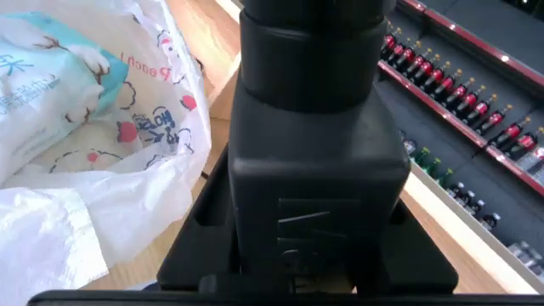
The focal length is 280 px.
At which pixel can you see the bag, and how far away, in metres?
[51,229], 0.116 metres

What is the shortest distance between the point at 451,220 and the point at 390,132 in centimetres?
24.3

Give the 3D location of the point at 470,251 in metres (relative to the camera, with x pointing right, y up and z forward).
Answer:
(0.171, -0.085, 0.238)

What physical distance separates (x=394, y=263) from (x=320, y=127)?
4.0 centimetres

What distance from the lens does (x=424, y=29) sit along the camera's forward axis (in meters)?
1.988

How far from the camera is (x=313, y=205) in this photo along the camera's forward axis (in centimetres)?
6.2

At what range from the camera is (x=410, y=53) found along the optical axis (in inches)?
76.71

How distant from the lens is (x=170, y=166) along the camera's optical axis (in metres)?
0.182

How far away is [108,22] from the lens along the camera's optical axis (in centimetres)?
33.0

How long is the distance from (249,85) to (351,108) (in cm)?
2.5

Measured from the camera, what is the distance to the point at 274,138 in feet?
0.197

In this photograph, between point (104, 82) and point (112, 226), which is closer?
point (112, 226)

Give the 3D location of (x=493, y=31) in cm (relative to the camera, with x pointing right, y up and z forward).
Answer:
(144.2, 78.7, 179.4)

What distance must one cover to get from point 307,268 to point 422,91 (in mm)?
2107

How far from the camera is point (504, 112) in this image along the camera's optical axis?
1669mm

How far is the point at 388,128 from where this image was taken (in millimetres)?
63

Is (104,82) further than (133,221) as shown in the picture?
Yes
